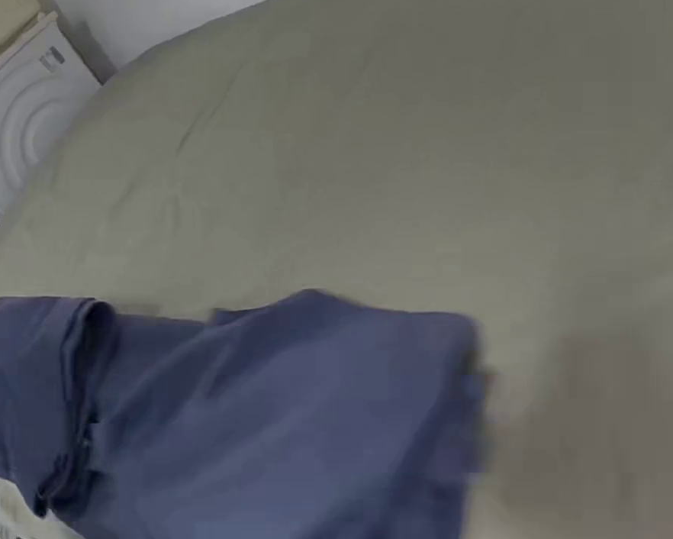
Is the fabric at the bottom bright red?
No, the fabric at the bottom is dark blue.

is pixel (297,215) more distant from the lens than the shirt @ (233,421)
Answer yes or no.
Yes

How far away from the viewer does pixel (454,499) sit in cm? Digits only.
16.6

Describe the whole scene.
A dark blue piece of clothing or fabric lies on a wide, greyish-beige surface that looks covered in cloth, with a fold at its left side. In the top left corner, part of a white object with curved ridges stands near a pale wall or floor. The image is somewhat blurry, especially toward the right.

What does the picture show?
It shows a blue fabric item, probably a garment, lying partly folded on a greyish-beige surface.

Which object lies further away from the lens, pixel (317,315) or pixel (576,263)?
pixel (317,315)

